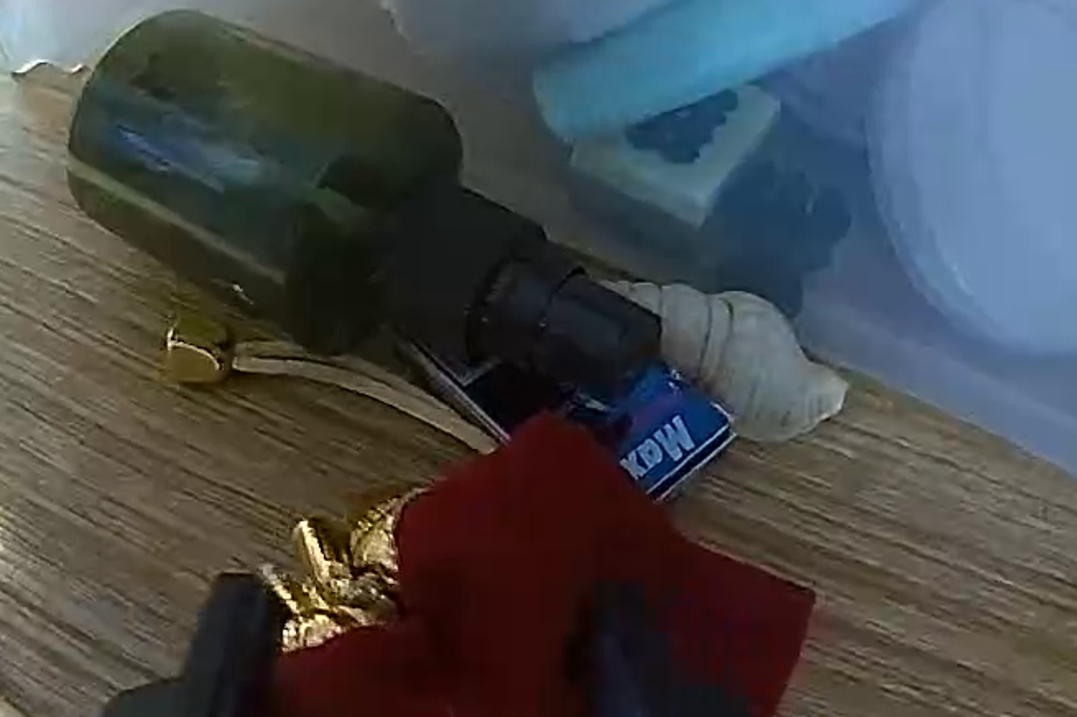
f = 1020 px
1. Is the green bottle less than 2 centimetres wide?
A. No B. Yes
A. No
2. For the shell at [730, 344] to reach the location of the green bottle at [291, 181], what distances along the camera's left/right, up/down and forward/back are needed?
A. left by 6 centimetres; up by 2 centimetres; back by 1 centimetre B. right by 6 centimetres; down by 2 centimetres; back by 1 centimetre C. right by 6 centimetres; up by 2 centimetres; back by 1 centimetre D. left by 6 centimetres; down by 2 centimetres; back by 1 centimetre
A. left by 6 centimetres; up by 2 centimetres; back by 1 centimetre
